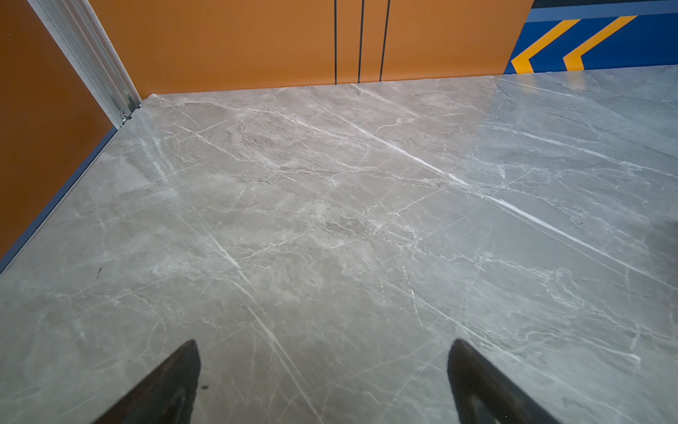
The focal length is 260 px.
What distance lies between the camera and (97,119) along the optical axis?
1.175 feet

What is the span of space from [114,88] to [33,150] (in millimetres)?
158

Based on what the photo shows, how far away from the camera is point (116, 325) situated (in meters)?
0.169

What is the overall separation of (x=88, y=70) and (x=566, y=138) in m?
0.637

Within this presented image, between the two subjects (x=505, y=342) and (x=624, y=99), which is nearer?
(x=505, y=342)

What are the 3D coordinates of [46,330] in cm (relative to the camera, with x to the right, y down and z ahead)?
(-20.0, 7.5, 16.7)

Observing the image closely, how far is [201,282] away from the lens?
0.622ft

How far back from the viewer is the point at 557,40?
0.399m

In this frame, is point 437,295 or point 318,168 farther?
point 318,168

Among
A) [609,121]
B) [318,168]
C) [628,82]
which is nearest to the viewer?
[318,168]

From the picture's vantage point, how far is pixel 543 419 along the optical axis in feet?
0.211

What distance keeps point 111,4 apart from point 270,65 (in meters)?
0.212

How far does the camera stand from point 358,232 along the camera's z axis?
8.63 inches

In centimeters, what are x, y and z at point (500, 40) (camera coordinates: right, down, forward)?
(24.2, -24.2, 39.4)

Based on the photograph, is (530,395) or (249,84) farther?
(249,84)

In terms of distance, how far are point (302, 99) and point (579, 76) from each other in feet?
1.398

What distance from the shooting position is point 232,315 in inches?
6.85

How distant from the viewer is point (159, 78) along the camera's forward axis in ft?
1.274

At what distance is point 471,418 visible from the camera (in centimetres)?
8.6

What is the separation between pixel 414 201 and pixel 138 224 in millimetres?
252

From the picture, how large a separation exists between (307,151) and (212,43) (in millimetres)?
232

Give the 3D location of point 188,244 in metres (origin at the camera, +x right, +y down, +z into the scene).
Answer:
(-0.127, 0.026, 0.211)

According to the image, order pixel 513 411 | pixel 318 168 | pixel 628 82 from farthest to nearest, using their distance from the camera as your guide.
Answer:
pixel 628 82 > pixel 318 168 > pixel 513 411
